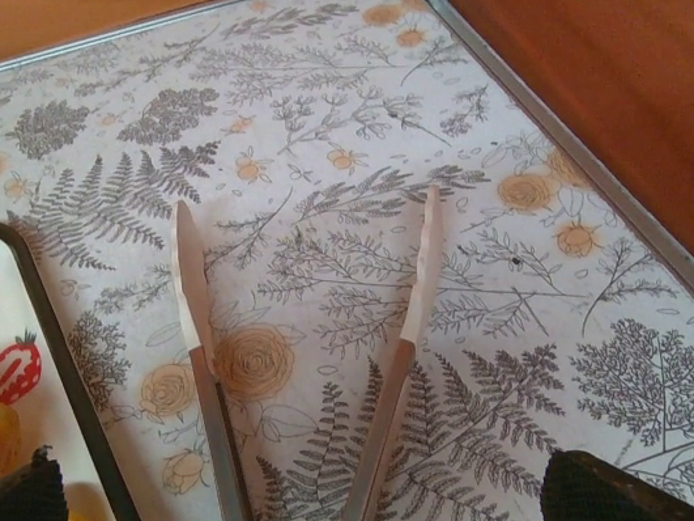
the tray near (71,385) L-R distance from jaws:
left: 10.3 centimeters
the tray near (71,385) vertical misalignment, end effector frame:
down: 6.0 centimeters
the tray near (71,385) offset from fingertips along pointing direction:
11.6 centimeters
